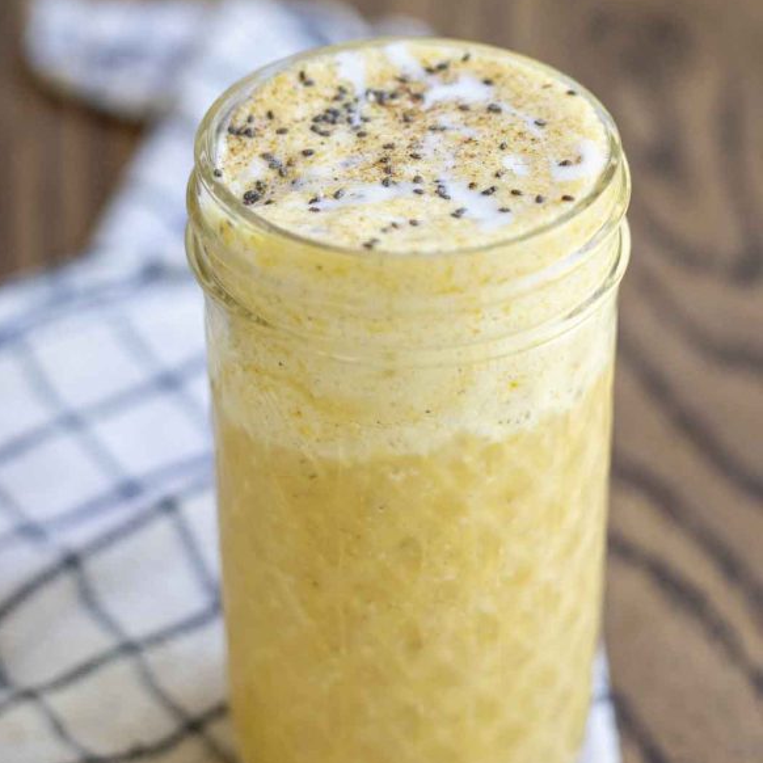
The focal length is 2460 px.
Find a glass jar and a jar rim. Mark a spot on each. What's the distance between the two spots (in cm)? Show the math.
Glass jar: pixel (410, 509), depth ~ 39.7 cm
Jar rim: pixel (401, 254), depth ~ 37.1 cm
Gap in the image plane ~ 4.1 cm
Depth gap = 39.7 - 37.1 = 2.6 cm
Total distance = sqrt(gap in the image plane**2 + depth gap**2) = sqrt(4.1**2 + 2.6**2) = 4.9 cm
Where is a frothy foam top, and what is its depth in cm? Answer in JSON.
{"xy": [410, 146], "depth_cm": 39.9}
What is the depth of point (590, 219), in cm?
38.3
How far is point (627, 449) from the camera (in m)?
0.537
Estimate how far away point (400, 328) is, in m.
0.376
